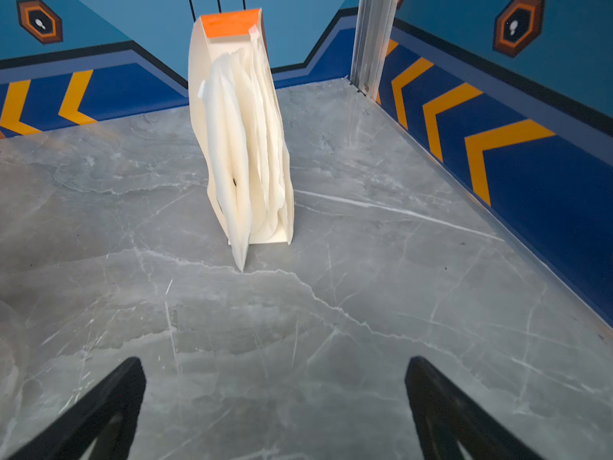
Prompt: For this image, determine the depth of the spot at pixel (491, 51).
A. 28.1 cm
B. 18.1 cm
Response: A

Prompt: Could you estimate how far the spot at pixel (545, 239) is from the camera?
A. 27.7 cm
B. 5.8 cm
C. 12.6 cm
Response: A

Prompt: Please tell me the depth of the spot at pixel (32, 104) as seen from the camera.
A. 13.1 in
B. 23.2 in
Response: A

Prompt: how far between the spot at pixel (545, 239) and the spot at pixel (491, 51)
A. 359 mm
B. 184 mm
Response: B

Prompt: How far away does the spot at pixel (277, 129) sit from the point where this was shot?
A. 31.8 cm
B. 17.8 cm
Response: B

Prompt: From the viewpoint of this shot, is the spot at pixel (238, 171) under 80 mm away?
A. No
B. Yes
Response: A

